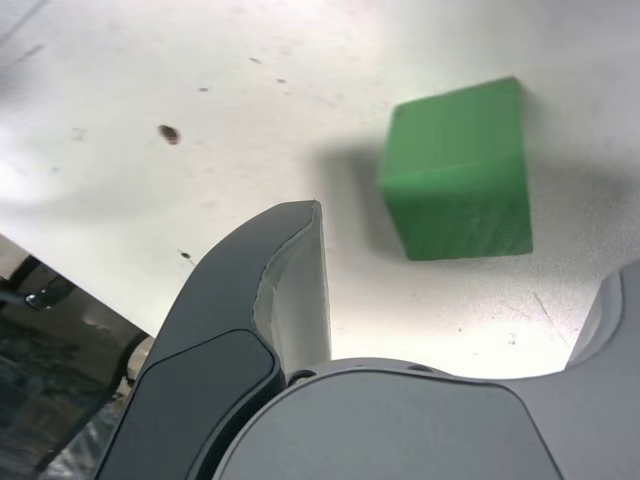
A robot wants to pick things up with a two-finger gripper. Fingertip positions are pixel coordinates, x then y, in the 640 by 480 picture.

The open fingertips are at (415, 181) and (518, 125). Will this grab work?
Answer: No

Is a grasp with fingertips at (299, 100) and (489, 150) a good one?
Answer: No

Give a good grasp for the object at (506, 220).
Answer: [[373, 171], [566, 137]]

